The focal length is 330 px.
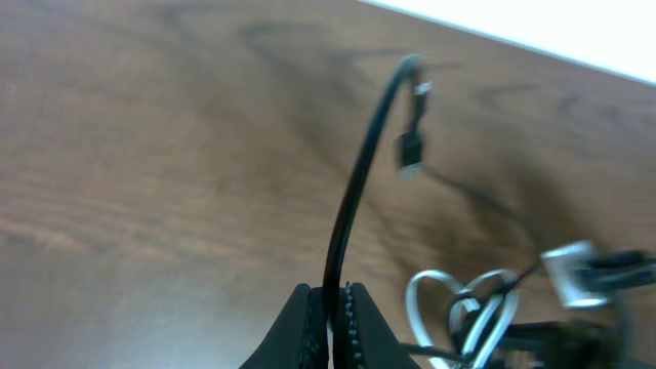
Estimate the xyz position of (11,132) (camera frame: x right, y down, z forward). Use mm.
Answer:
(-281, -46, 290)

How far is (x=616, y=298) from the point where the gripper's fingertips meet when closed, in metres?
0.210

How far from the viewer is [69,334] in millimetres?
264

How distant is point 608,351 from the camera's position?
0.212 m

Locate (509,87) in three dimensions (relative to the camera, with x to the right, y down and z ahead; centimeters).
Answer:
(24.8, -13.4, 45.7)

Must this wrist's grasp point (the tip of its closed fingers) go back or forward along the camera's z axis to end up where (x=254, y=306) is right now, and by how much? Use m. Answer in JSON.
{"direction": "forward", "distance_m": 0.209}

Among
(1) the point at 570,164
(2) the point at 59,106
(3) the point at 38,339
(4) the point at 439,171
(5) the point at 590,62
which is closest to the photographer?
(3) the point at 38,339

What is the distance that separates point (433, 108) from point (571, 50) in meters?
0.269

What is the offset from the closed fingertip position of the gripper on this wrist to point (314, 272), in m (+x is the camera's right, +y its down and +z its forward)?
(-0.015, 0.052, 0.231)

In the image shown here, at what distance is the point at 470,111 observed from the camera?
0.428 m

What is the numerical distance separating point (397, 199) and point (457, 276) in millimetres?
106

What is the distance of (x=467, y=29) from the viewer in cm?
46.5

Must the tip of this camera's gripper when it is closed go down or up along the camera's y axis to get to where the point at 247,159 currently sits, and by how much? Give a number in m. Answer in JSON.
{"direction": "up", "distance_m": 0.060}

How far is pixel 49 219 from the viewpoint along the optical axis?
28.1 cm

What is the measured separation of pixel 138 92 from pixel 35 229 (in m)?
0.150

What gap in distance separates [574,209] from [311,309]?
47.6cm

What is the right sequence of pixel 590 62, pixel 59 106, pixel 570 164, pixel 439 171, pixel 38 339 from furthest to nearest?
1. pixel 590 62
2. pixel 570 164
3. pixel 439 171
4. pixel 59 106
5. pixel 38 339

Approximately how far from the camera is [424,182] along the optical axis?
383 millimetres

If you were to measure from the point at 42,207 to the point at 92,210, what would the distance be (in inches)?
1.49

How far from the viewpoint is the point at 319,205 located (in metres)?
0.344

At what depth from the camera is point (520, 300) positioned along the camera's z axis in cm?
37.4

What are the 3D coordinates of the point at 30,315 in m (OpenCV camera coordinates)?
(-0.237, 0.103, 0.261)

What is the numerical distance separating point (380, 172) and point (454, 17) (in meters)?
0.256

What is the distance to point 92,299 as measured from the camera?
0.898ft

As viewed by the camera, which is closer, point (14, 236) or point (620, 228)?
point (14, 236)

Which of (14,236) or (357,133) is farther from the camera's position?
(357,133)

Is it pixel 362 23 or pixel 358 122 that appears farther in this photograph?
pixel 362 23
